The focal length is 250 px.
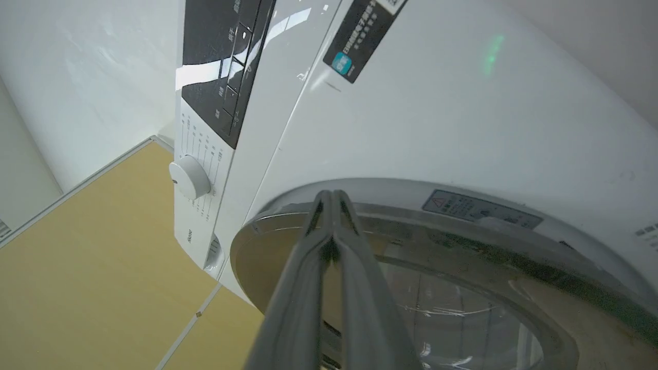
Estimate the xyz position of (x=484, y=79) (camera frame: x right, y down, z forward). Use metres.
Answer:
(0.084, -0.055, 0.133)

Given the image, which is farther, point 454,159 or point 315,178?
point 315,178

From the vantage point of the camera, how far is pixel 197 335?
3.429 ft

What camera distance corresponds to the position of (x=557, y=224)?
6.56 inches

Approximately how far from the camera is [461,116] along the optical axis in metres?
0.150

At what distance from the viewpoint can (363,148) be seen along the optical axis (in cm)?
19.1

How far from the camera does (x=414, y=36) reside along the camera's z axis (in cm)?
13.4

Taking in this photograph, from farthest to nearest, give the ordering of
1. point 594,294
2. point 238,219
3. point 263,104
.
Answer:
1. point 238,219
2. point 263,104
3. point 594,294

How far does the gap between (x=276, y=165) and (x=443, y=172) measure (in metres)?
0.146

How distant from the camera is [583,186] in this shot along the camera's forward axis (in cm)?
14.7

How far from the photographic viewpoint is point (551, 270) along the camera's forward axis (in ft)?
0.444

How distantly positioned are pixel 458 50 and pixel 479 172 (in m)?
0.080

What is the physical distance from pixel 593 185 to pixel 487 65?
0.328 feet

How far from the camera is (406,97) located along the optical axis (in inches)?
6.11

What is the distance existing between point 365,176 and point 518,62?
120 millimetres

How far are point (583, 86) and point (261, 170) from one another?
9.47 inches

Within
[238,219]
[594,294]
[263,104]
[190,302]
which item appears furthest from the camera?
[190,302]

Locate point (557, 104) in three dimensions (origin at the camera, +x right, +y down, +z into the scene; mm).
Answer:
(120, -41, 127)

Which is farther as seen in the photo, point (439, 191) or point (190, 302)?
point (190, 302)

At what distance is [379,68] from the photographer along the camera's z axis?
0.151m

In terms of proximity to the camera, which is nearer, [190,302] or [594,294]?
[594,294]

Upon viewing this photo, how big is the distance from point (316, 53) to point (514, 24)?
0.348 feet

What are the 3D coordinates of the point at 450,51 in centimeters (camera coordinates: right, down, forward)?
(6.5, -6.9, 13.1)
